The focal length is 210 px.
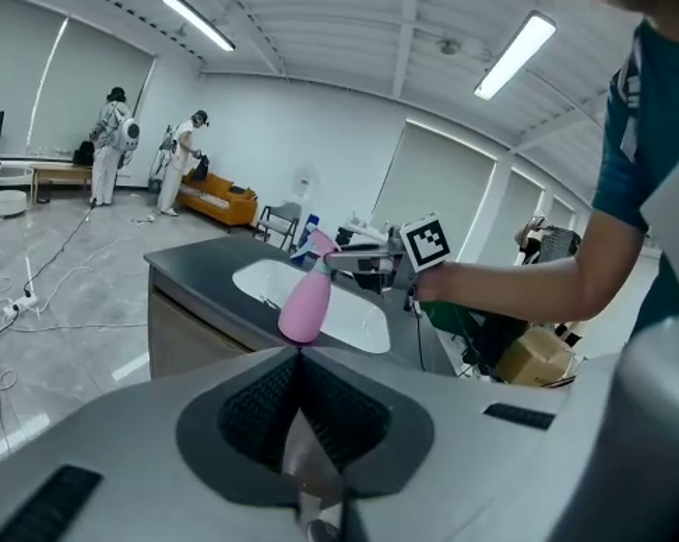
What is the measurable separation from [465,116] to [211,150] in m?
4.468

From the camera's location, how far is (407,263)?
303 mm

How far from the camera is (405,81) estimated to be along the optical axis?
227.4cm

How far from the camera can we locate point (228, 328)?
1.286 feet

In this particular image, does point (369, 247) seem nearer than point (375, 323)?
Yes

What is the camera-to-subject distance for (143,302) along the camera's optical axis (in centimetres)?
108.0

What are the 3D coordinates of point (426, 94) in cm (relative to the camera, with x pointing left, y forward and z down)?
(-139.0, 240.3, -251.3)

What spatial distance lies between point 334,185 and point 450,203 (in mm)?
1889

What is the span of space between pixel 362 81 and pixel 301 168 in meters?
1.678

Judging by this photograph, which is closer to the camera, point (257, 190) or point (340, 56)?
point (340, 56)

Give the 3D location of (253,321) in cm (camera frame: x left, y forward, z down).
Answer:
(16.0, 37.8, 10.1)

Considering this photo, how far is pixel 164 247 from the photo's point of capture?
175.8 centimetres

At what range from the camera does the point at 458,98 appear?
7.277ft

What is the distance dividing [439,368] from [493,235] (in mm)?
3548

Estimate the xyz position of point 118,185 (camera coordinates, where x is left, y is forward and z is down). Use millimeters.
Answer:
(4109, 2426, -1506)

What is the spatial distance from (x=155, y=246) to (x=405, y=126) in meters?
3.832

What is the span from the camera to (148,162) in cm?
281.7

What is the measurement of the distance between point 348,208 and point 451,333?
7.979ft

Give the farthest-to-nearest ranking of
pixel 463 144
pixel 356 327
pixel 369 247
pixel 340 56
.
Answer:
1. pixel 463 144
2. pixel 340 56
3. pixel 356 327
4. pixel 369 247

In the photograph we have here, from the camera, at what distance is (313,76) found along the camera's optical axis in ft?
8.131

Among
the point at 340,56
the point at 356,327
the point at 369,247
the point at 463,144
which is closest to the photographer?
the point at 369,247

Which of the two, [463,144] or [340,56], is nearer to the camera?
[340,56]

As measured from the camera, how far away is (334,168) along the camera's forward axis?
3.112 metres
